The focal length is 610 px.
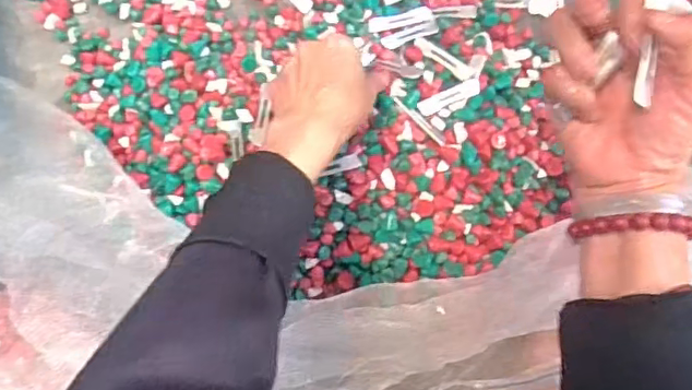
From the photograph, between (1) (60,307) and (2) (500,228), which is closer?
(1) (60,307)

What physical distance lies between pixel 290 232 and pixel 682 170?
21.2 cm

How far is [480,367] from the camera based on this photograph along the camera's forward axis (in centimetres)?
49.9

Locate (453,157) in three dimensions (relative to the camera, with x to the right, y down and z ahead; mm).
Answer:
(88, -30, 493)

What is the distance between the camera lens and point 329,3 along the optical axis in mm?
530

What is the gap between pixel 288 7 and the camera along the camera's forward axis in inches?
21.22

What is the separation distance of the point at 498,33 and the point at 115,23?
34.3 centimetres

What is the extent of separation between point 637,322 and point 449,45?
313 mm

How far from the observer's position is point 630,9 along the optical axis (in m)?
0.308

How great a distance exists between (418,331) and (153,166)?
0.888ft

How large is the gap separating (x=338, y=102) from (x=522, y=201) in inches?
7.69

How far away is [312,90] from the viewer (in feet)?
1.323

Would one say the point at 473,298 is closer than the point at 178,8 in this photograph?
Yes

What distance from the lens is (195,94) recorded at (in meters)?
0.529

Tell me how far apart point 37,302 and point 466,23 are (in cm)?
39.9

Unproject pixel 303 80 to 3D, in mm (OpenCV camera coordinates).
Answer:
(-28, -79, 419)

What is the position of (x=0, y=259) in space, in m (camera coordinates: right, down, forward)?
(-0.216, 0.040, 0.397)

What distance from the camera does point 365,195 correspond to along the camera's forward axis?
19.22 inches

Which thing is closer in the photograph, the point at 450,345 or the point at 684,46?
the point at 684,46

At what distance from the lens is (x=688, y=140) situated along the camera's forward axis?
30.9 cm

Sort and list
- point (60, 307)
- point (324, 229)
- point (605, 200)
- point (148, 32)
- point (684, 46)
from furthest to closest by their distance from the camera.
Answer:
point (148, 32) > point (324, 229) > point (60, 307) > point (605, 200) > point (684, 46)

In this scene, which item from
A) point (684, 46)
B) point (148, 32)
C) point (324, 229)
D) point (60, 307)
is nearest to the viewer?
point (684, 46)

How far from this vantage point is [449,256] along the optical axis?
0.506m
